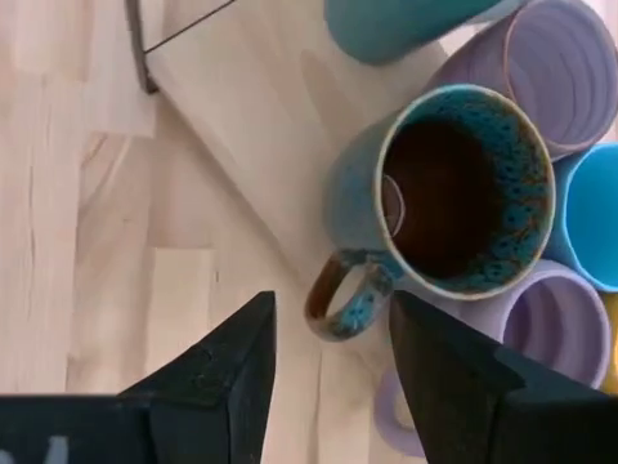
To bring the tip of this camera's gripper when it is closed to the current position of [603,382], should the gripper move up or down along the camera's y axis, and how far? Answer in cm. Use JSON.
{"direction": "down", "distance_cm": 7.2}

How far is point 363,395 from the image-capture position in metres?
0.342

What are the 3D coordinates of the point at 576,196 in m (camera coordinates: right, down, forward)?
(0.187, -0.025, 0.295)

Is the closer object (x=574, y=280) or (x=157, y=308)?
(x=574, y=280)

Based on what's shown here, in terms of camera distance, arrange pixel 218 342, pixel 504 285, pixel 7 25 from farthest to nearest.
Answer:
pixel 7 25 > pixel 504 285 > pixel 218 342

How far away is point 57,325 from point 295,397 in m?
0.178

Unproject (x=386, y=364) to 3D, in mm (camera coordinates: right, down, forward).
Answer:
(57, 96, 304)

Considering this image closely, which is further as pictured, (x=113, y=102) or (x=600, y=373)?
(x=113, y=102)

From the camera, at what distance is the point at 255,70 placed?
277 mm

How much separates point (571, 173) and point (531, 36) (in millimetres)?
90

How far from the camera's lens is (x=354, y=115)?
0.301 metres

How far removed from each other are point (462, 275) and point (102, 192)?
0.778 feet

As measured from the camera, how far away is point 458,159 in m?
0.246

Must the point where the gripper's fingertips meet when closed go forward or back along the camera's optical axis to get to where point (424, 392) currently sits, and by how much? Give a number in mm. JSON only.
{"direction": "back", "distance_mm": 25}

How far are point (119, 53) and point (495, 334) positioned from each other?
0.297m

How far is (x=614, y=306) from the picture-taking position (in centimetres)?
25.3

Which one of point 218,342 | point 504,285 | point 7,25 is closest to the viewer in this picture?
point 218,342

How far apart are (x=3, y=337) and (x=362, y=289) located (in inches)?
9.25

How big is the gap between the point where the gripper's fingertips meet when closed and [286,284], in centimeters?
21.7

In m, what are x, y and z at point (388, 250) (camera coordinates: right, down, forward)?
(0.035, 0.008, 0.186)

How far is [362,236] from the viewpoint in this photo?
212mm

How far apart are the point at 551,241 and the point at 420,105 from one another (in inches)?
4.74

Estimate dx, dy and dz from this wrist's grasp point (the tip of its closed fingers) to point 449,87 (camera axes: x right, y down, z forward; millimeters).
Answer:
(57, -85, 82)

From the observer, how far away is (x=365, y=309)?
18.9cm

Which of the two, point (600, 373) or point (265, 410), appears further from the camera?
point (600, 373)

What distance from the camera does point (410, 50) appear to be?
0.287 meters

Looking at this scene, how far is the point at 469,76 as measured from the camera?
9.37 inches
